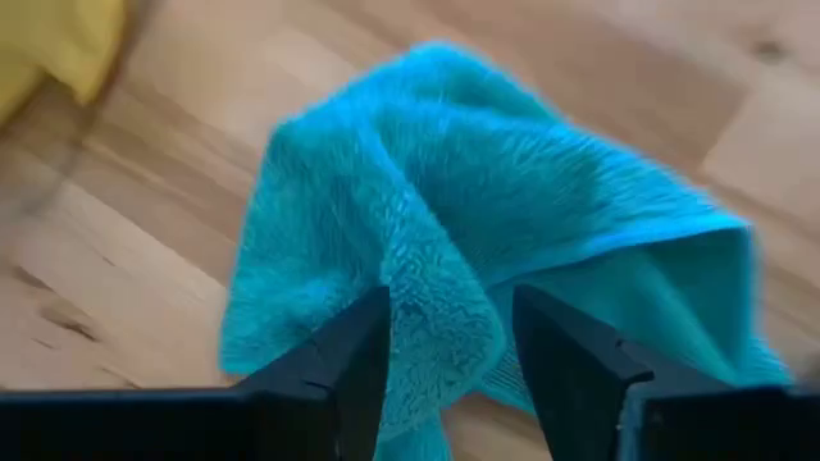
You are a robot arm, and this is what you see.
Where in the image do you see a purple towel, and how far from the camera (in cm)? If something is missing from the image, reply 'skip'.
skip
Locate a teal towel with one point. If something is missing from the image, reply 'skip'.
[487, 219]
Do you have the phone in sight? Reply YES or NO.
NO
